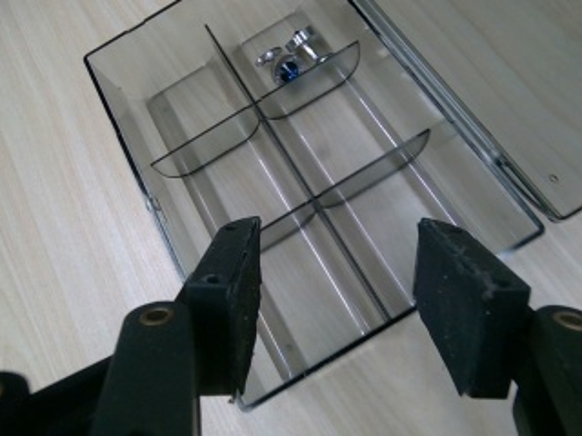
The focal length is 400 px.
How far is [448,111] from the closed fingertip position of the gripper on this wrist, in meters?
0.08

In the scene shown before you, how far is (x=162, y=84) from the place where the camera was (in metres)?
0.23

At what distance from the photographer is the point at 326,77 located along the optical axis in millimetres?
211

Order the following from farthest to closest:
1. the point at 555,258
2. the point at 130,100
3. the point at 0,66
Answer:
the point at 0,66 > the point at 130,100 > the point at 555,258

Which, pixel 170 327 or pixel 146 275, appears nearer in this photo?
pixel 170 327

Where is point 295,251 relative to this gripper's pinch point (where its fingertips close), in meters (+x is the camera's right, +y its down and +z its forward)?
(-0.009, 0.010, 0.083)

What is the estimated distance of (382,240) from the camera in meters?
0.19

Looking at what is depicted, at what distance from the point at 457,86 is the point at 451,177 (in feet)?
0.17

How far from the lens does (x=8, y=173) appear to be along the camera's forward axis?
243 mm

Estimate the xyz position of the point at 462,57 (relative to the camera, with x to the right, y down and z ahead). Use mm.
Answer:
(92, -86, 209)

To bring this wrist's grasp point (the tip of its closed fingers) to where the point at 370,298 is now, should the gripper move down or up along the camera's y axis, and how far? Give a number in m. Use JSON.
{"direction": "down", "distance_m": 0.031}

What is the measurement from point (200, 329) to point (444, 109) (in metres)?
0.13

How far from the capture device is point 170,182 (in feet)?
0.71

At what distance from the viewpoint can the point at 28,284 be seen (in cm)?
21.8

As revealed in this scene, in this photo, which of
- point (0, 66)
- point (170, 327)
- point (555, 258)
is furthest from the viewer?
point (0, 66)

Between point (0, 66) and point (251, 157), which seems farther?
point (0, 66)

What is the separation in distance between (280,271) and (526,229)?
116mm

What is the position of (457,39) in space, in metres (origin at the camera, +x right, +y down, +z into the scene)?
(0.091, -0.098, 0.212)

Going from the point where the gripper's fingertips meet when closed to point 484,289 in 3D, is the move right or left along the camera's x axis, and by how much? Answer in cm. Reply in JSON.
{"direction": "right", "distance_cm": 2.3}

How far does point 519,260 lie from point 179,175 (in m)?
0.17

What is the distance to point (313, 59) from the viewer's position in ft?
0.73

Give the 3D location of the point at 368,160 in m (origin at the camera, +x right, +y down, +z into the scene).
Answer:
(0.040, -0.029, 0.201)

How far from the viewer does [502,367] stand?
2.85 inches

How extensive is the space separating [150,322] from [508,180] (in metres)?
0.13

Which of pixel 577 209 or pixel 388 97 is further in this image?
pixel 388 97

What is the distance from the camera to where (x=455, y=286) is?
8.1 cm

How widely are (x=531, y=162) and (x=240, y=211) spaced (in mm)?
145
